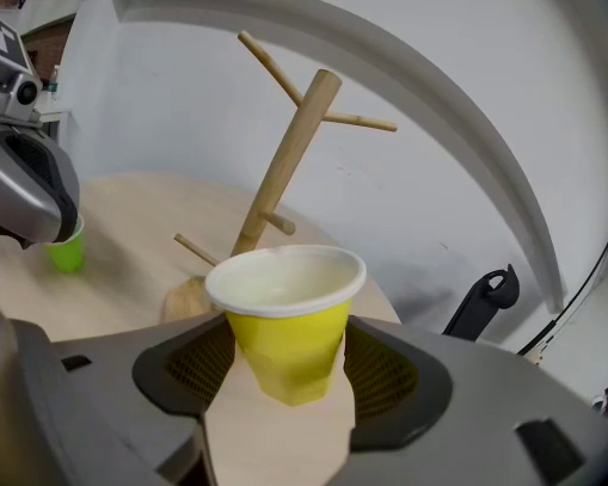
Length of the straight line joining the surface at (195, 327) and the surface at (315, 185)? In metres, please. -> ~0.731 m
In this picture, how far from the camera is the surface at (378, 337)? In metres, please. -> 0.081 m, roughly.
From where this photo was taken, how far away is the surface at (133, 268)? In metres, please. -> 0.234 m, roughly.
